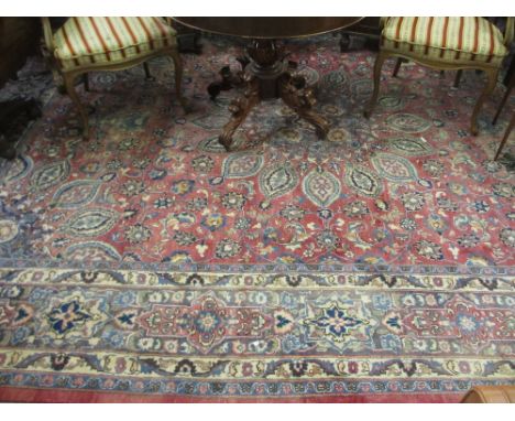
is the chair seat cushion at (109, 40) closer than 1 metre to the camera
Nope
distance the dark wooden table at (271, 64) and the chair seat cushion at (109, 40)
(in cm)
64.8 centimetres
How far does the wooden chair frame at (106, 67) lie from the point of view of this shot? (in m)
2.262 metres
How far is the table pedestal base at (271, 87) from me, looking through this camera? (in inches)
94.4 inches
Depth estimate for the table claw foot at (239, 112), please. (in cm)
233.3 centimetres
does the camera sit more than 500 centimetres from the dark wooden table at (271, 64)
Nope
